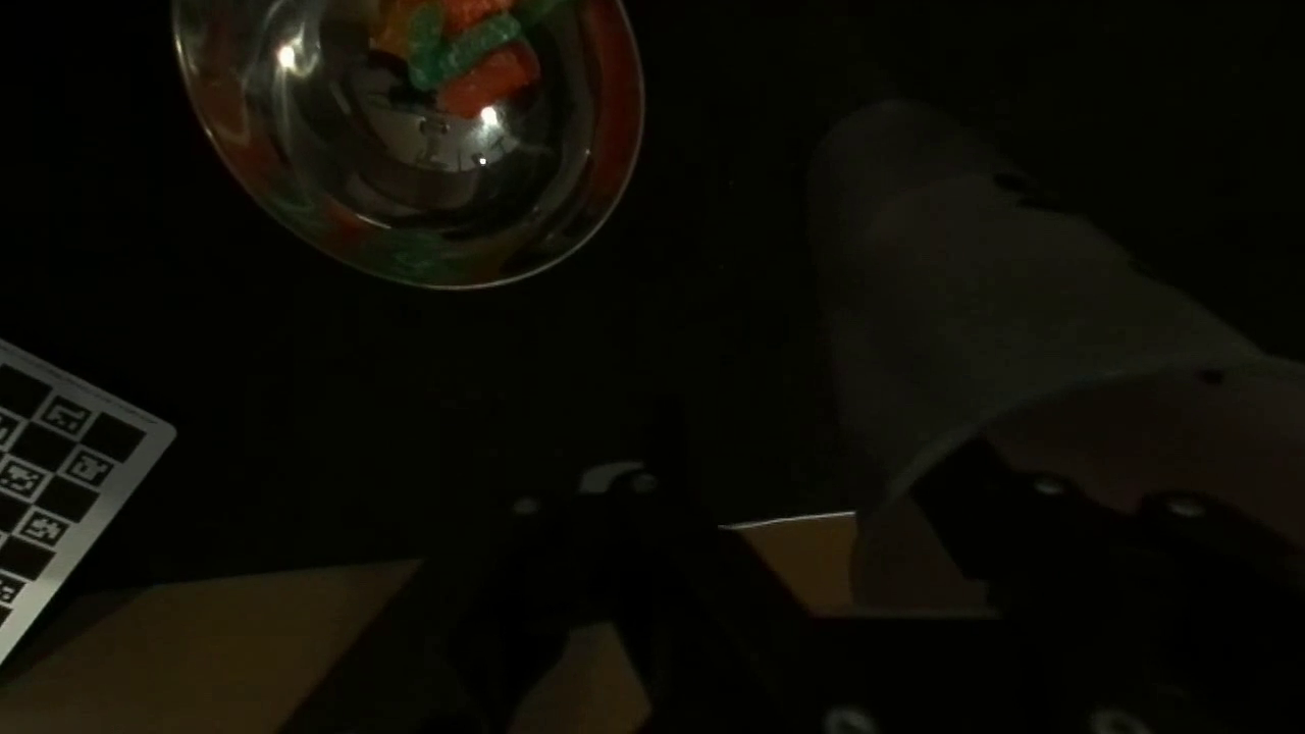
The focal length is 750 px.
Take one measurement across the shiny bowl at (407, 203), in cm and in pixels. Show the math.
True size ≈ 11.9 cm
Opposite edges: (213, 145), (640, 145)
Apparent size = 640 − 213 = 427 px
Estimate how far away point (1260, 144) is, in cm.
27.4
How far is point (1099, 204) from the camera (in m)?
0.288
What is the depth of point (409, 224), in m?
0.233
